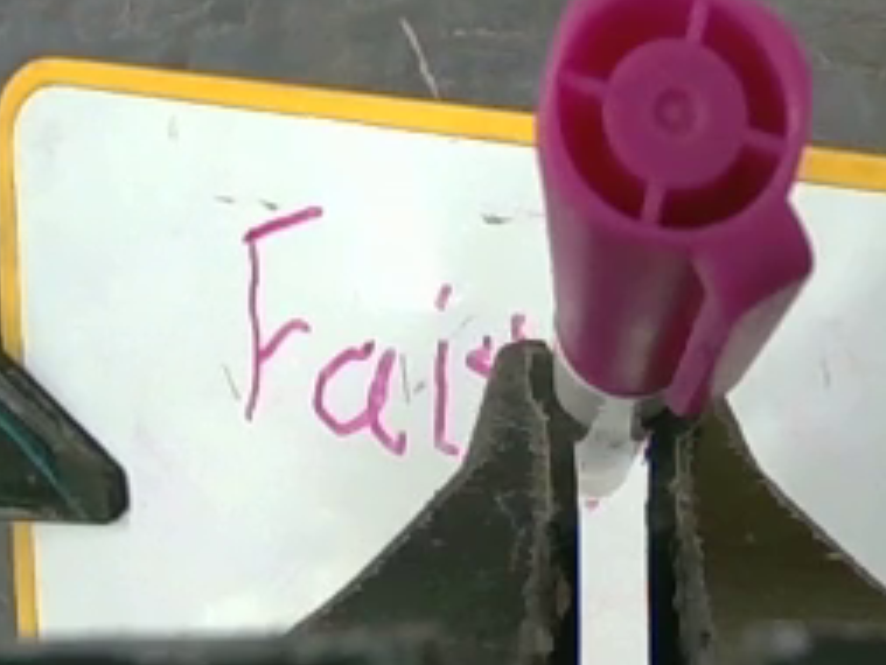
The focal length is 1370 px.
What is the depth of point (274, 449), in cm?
28.7
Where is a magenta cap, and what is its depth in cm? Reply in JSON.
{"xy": [670, 113], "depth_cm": 6.2}
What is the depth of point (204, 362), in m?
0.292
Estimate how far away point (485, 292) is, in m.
0.259
